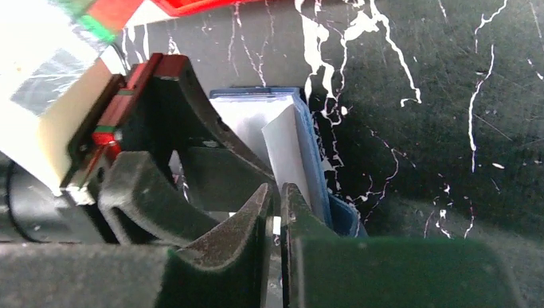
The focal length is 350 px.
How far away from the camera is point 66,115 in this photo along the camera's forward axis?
0.13 meters

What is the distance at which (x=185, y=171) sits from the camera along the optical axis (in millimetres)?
196

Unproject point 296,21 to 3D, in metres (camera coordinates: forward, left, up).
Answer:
(0.194, -0.014, 0.075)

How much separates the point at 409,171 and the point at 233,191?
0.10 m

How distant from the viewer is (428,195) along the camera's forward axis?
0.17 m

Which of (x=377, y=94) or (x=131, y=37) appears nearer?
(x=377, y=94)

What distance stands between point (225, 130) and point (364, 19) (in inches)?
3.55

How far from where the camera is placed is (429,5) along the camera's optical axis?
141mm

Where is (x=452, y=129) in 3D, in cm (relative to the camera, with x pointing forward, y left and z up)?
(14.9, -8.1, 1.1)

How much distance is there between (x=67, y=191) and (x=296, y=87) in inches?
5.18

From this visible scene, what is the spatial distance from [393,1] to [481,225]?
110 millimetres

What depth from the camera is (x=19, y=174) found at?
5.93 inches

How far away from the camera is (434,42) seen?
0.14 m

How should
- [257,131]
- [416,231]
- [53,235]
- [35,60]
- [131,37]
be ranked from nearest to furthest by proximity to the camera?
[35,60], [53,235], [416,231], [257,131], [131,37]

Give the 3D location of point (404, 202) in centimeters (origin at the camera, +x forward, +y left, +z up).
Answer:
(17.8, -7.0, -2.6)

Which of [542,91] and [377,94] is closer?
[542,91]

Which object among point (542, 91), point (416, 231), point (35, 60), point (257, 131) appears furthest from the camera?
point (257, 131)

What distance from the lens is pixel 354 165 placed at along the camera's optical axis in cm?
19.5

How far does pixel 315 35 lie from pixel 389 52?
1.77 inches

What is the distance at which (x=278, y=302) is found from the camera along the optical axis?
298 mm

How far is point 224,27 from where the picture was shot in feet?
0.79

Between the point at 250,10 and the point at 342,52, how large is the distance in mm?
73

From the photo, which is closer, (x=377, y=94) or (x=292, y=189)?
(x=292, y=189)
